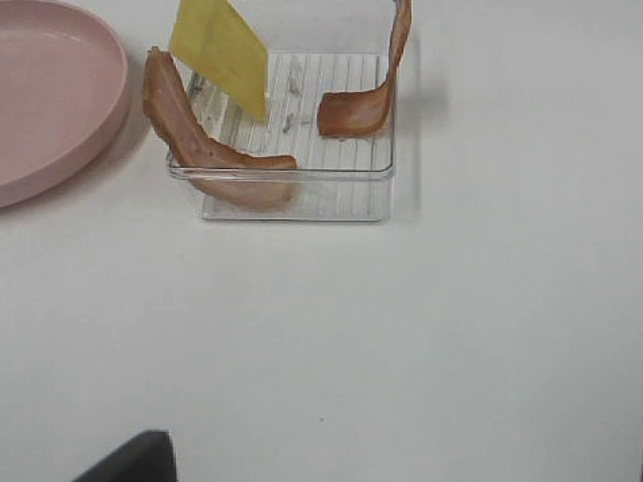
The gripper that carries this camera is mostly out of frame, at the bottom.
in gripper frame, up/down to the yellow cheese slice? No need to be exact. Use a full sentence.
Looking through the wrist camera, the vertical separation between the gripper's forward line and the yellow cheese slice is 3 inches up.
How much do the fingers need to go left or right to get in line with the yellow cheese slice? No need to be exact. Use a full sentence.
Measured sideways from the fingers, the position of the yellow cheese slice is 5 inches left.
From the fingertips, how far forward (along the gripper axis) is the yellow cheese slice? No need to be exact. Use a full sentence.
To be level with the yellow cheese slice, the gripper must still advance 15 inches.
